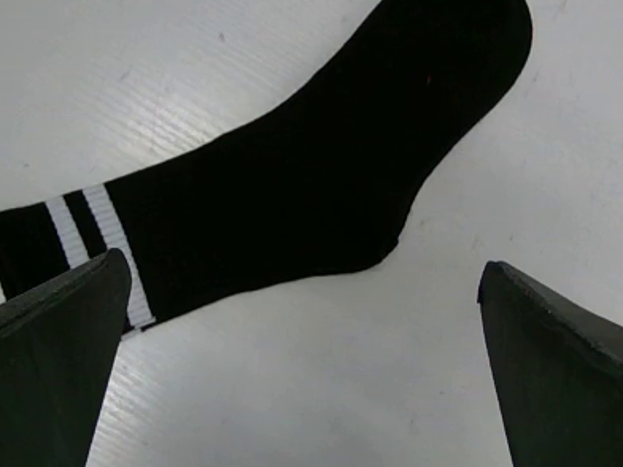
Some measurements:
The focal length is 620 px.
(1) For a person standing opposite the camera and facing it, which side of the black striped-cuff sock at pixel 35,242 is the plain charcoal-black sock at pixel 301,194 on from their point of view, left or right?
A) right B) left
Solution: B
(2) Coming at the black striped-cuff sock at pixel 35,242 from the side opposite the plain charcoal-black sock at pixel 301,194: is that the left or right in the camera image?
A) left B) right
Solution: A
